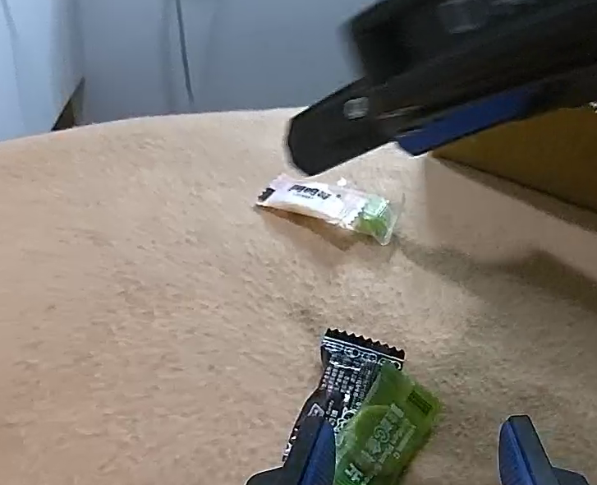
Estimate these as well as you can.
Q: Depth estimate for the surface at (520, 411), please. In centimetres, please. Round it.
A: 15 centimetres
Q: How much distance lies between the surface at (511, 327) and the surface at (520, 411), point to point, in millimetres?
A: 38 millimetres
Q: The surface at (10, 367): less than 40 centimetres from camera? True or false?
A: true
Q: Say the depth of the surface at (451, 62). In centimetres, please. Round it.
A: 8 centimetres
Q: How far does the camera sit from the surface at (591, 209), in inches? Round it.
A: 9 inches
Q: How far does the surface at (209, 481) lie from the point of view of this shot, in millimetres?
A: 137 millimetres
